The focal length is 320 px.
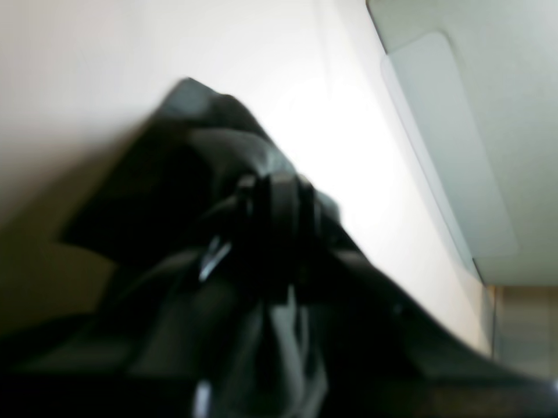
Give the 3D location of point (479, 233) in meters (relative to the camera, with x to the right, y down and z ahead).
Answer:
(0.497, 0.060, 0.798)

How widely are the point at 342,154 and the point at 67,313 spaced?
0.38 metres

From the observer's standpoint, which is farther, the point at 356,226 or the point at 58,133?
the point at 356,226

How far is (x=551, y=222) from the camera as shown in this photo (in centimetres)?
70.8

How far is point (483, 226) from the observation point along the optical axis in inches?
30.82

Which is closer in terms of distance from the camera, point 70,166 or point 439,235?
point 70,166

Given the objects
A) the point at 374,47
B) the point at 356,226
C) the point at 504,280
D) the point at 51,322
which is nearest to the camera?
the point at 51,322

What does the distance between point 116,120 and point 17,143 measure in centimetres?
6.7

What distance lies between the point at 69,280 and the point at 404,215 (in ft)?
1.71

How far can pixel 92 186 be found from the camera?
0.22m

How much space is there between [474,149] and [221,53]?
598 millimetres

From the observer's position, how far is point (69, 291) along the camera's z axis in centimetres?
19.2

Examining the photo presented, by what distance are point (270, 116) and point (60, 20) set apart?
0.21 m

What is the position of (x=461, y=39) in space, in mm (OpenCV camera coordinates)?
(333, -310, 586)

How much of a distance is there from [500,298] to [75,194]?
1.05m

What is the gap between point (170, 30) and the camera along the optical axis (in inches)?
11.41

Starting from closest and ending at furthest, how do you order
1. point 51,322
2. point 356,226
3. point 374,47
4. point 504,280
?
point 51,322 → point 356,226 → point 374,47 → point 504,280

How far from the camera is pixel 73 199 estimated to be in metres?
0.21

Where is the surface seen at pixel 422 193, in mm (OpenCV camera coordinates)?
(291, -31, 651)

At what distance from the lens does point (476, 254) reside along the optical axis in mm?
839

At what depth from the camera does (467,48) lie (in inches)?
23.17

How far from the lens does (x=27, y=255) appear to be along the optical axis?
187mm

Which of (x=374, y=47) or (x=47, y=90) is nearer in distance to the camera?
(x=47, y=90)
